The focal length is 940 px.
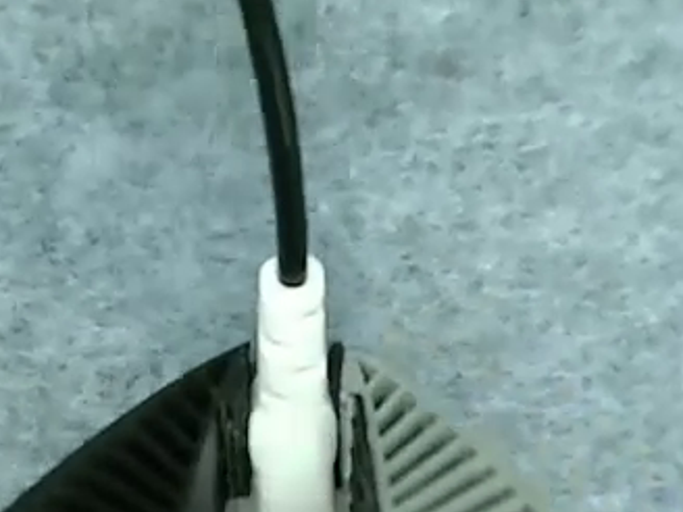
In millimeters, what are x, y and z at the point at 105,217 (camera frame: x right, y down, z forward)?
(-29, -5, 115)

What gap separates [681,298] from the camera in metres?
0.127

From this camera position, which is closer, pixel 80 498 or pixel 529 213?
pixel 80 498

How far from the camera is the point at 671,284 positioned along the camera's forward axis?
126 mm

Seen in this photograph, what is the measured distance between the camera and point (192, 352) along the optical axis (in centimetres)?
12.7

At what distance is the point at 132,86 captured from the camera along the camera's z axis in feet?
0.346

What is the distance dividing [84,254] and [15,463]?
0.038 metres

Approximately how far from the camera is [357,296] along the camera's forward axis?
0.404 feet

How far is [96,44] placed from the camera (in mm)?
102

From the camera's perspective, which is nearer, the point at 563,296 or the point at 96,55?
the point at 96,55

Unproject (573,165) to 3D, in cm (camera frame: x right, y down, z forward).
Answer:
(2.8, -1.1, 11.5)

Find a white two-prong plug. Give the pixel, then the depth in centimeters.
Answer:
(292, 465), 11.9 centimeters

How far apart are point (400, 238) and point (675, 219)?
35mm

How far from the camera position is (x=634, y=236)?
12.1 centimetres

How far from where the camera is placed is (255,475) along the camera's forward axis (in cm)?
12.1

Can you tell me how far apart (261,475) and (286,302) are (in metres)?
0.023

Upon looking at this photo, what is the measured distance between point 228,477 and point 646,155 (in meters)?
0.065

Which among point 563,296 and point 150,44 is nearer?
point 150,44
